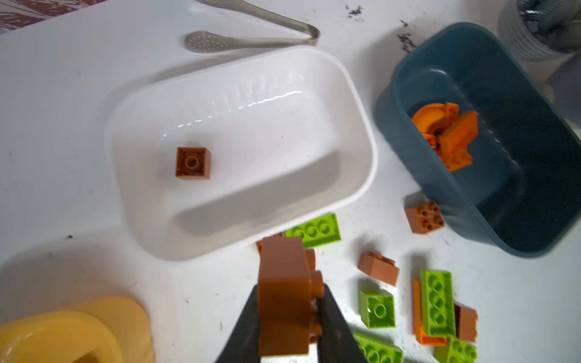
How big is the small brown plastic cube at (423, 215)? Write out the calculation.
Actual size: about 3.2 cm
Edges: (420, 205), (429, 231)
Size in the image = sqrt((429 - 420)^2 + (231 - 205)^2) = 28 px
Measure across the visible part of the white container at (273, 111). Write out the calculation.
Actual size: about 24.4 cm
Edges: (118, 187), (366, 116)
Size in the image = sqrt((366 - 118)^2 + (187 - 116)^2) = 258 px
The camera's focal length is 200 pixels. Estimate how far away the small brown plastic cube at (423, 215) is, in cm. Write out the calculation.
Distance = focal length * actual size / size in the image = 200 * 3.2 / 28 = 22.9 cm
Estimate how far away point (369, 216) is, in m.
0.26
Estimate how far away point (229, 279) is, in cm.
23.7
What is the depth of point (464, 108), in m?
0.30
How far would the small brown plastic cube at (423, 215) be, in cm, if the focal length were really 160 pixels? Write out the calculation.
Distance = focal length * actual size / size in the image = 160 * 3.2 / 28 = 18.3 cm
